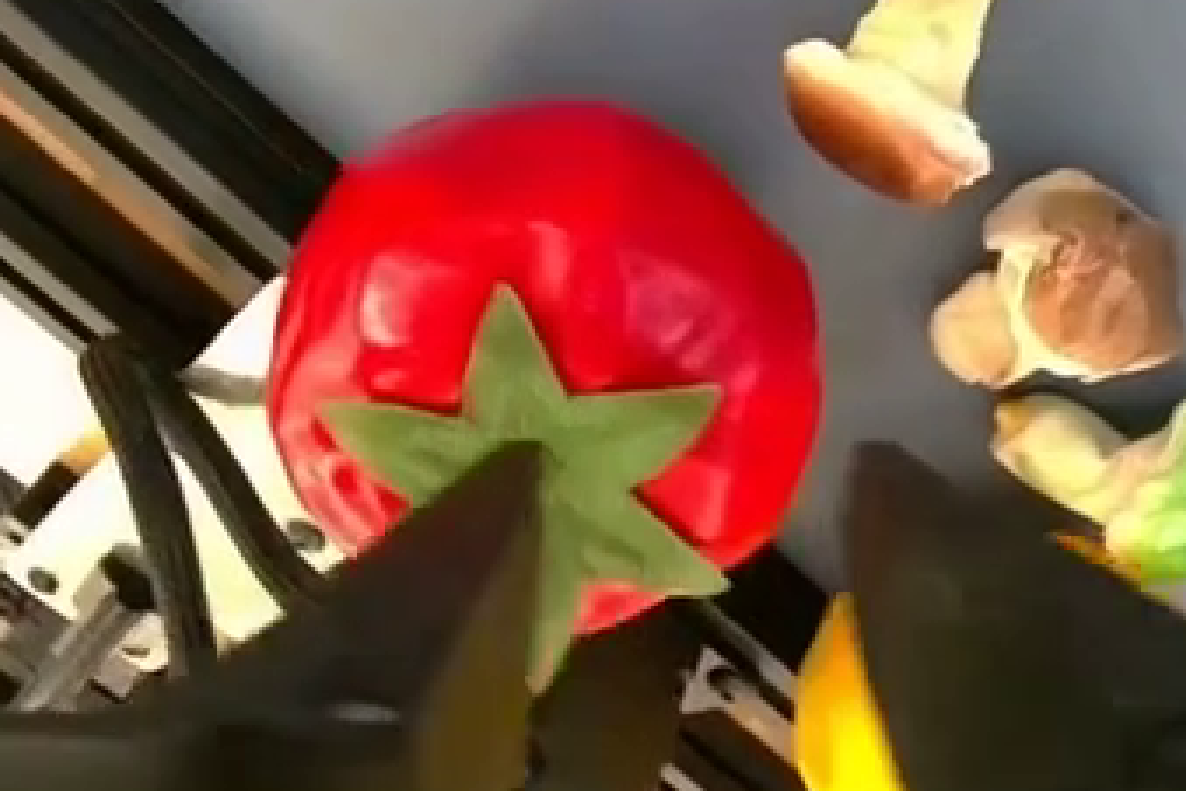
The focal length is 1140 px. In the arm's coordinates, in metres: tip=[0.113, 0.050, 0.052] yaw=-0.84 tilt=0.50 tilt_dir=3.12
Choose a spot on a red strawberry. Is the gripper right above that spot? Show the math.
Red strawberry: pixel (551, 362)
Going straight down, the gripper lands at: (727, 355)
Error right in the image ≈ -0.018 m
Error up in the image ≈ 0.001 m
Image right, in the arm's axes = (cos(yaw), sin(yaw)) = (cos(-0.84), sin(-0.84)) = (0.667, -0.745)
Image up, in the arm's axes = (-sin(yaw), cos(yaw)) = (0.745, 0.667)
Move = error right * image right + error up * image up = -0.018 * (0.667, -0.745) + 0.001 * (0.745, 0.667) = (-0.011, 0.014) m
Target = tip + move = (0.113, 0.050) + (-0.011, 0.014) = (0.102, 0.064) m
Distance to move = sqrt((-0.011)^2 + 0.014^2) = 0.018 m
Lined up (within 0.02 m)? 0.018 < 0.02, so yes
